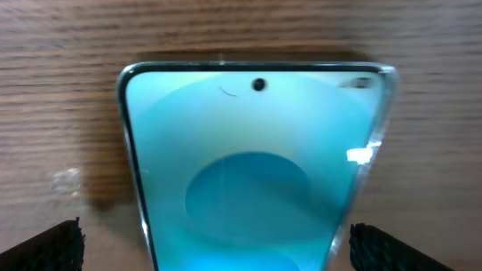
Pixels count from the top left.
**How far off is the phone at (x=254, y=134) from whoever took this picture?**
81 millimeters

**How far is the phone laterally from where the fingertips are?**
10 millimeters right

